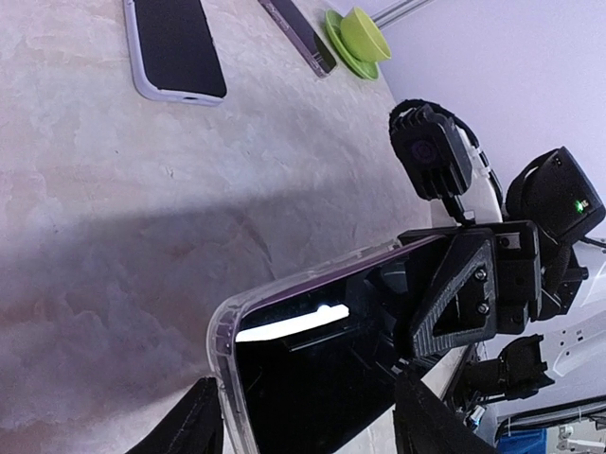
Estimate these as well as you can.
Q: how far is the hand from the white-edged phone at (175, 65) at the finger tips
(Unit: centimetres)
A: 21.0 centimetres
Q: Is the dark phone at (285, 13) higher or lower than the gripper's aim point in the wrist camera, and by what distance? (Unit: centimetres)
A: 16.9 centimetres up
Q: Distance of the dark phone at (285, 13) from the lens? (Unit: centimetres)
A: 35.9 centimetres
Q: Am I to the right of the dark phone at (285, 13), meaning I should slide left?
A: yes
